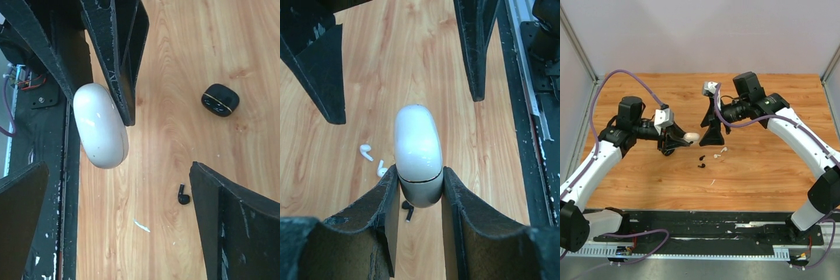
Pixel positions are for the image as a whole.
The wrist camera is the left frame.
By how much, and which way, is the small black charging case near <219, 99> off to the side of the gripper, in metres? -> 0.148m to the right.
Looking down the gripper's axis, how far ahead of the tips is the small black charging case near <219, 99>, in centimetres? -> Around 20.9cm.
